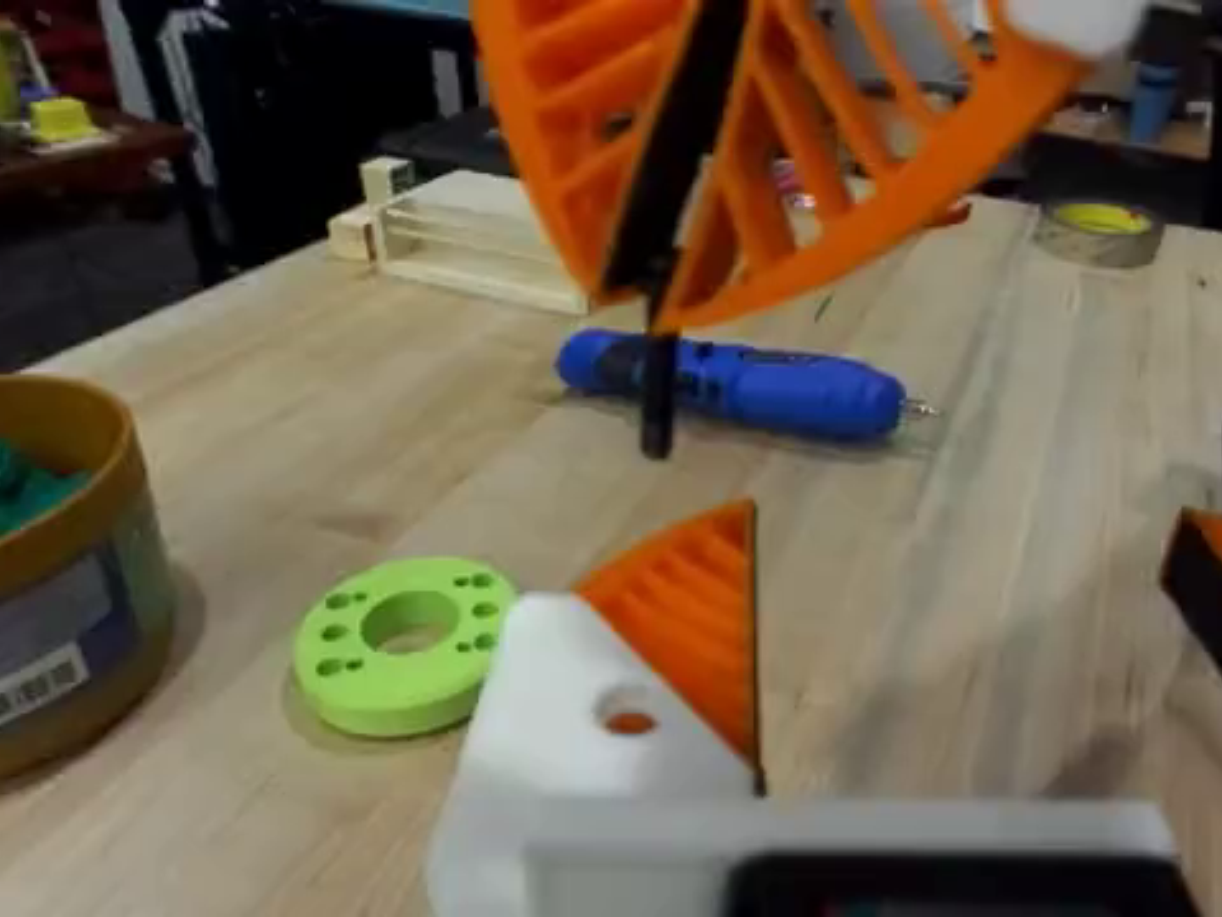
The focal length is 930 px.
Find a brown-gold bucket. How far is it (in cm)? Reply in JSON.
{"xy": [54, 594], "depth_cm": 30.3}
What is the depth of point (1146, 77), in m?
1.824
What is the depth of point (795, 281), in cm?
10.9
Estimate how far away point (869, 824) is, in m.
0.101
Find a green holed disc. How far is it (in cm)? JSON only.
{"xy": [400, 632], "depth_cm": 39.1}
